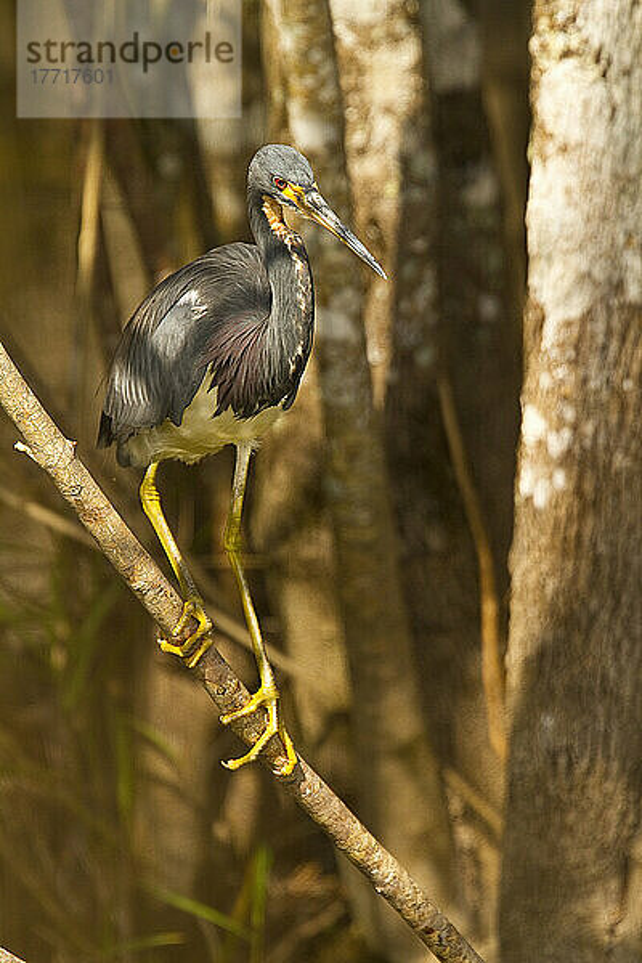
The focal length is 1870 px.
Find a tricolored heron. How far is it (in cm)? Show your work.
Position in the image: (223, 381)
Endpoints: (228, 766), (267, 145)
Apparent size = √((267 − 228)² + (766 − 145)²) = 622 px
Real size ≈ 44.3 cm
Depth = focal length × real size ÷ apparent size = 1870 × 44.3 ÷ 622 = 133.2 cm
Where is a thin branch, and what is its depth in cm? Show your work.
Position in the image: (483, 570)
Endpoints: (445, 374), (503, 759)
Apparent size = √((503 − 445)² + (759 − 374)²) = 389 px
Real size ≈ 37.5 cm
Depth = focal length × real size ÷ apparent size = 1870 × 37.5 ÷ 389 = 180.3 cm
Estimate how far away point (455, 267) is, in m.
1.783
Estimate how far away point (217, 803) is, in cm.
185.0
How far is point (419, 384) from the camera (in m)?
1.745
